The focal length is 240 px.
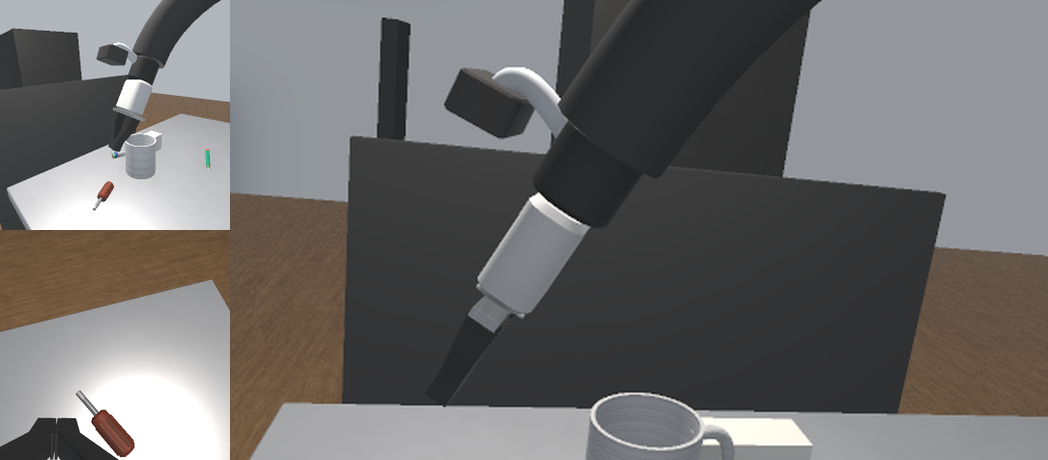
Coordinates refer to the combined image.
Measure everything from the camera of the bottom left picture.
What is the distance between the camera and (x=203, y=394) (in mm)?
298

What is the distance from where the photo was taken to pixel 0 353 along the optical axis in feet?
0.940

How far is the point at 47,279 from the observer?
4.092ft

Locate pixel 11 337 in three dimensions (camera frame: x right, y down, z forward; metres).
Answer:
(-0.133, -0.009, 0.296)

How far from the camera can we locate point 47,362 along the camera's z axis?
28.9cm

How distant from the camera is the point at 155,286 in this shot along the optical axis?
129.8 cm

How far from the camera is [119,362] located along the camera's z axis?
300 mm

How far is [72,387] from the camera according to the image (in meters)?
0.282

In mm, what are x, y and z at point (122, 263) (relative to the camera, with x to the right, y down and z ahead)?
(36, -434, 1331)

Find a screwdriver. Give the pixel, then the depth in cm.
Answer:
[109, 429], 24.9 cm

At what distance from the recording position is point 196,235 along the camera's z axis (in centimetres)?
145.4
